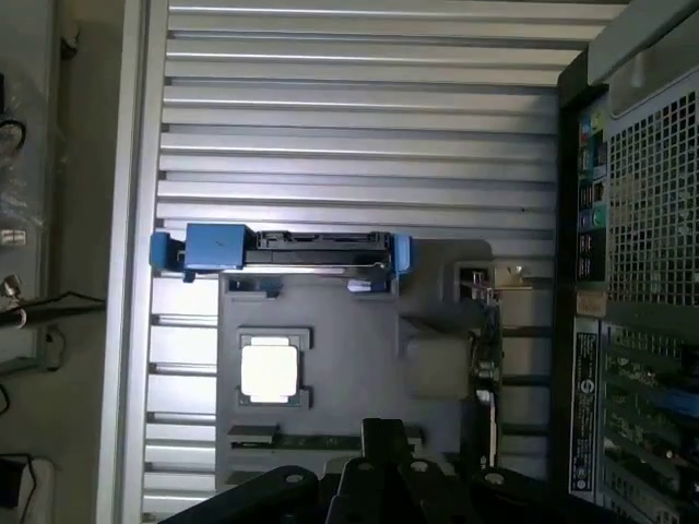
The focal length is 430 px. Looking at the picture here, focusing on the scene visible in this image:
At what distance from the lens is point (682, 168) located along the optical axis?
0.224 metres

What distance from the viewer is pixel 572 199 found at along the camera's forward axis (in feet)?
1.073

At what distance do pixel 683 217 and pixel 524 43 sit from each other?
0.677ft

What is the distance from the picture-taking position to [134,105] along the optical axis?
35.5 cm

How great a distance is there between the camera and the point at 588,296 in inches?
12.07

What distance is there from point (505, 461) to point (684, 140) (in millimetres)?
252

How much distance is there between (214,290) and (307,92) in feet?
0.589

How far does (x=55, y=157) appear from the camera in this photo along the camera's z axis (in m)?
1.127

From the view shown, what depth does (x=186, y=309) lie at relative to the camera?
347mm

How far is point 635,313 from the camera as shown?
0.254 meters

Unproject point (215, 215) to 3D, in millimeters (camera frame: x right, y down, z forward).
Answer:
(-109, -42, 351)

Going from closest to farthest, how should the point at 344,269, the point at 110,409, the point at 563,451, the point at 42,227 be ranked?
the point at 344,269 < the point at 563,451 < the point at 110,409 < the point at 42,227

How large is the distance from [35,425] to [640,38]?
59.83 inches

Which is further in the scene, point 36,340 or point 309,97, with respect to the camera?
point 36,340

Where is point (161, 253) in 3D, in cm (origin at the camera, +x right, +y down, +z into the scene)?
(-8.0, -0.6, 18.2)

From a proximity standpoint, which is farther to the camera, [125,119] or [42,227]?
[42,227]

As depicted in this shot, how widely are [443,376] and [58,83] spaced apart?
4.417 feet

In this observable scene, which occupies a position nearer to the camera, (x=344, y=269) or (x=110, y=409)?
(x=344, y=269)

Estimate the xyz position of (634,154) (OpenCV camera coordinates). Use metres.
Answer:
(0.176, -0.069, 0.261)

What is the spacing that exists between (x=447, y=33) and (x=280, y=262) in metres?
0.273

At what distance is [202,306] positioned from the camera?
0.346 metres

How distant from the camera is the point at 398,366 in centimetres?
33.6

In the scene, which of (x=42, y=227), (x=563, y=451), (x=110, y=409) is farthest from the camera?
(x=42, y=227)
